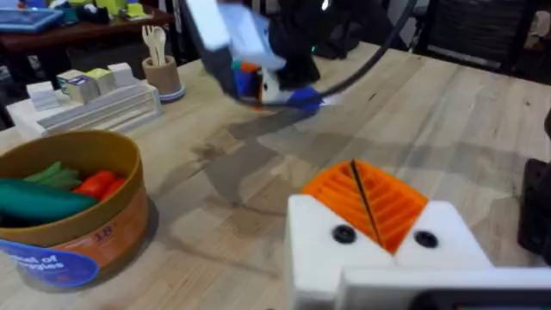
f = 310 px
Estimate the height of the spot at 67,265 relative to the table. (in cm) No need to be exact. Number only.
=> 4
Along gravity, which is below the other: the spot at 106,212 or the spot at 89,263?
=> spot at 89,263
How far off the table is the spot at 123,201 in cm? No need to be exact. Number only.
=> 8
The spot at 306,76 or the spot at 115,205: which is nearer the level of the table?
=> spot at 115,205
